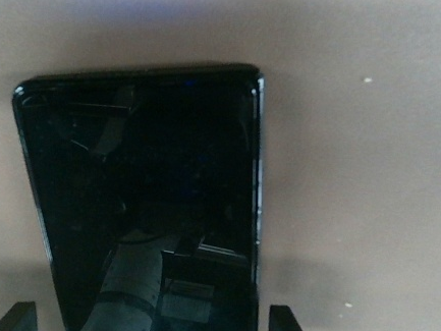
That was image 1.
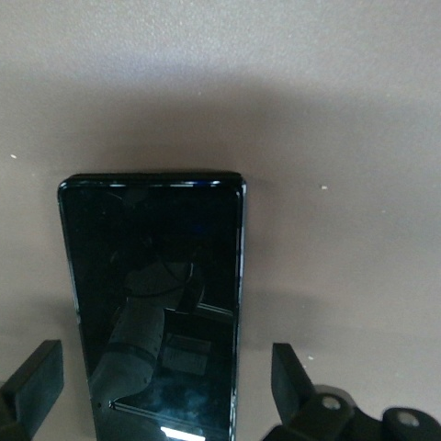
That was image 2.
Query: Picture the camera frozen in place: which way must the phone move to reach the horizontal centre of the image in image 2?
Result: Right.
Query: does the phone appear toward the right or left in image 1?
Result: Left.
